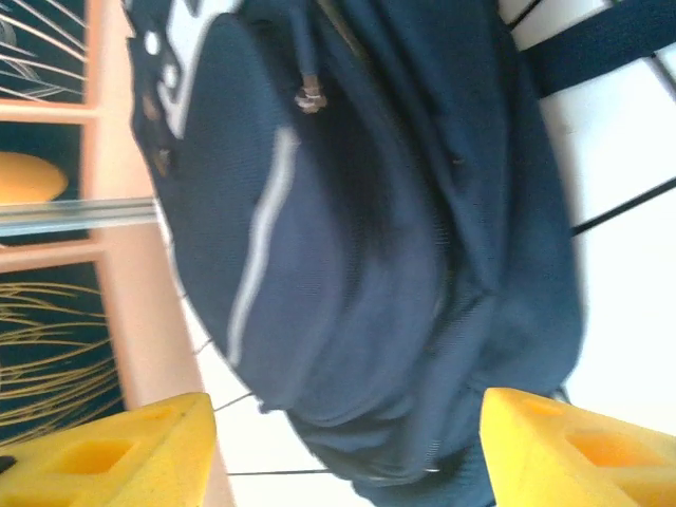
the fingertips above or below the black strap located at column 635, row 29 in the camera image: Below
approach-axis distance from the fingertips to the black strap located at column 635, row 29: 11.3 centimeters
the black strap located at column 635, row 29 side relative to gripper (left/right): Right
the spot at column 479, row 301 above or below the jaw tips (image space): Above
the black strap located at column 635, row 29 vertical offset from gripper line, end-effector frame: 8.0 centimeters up
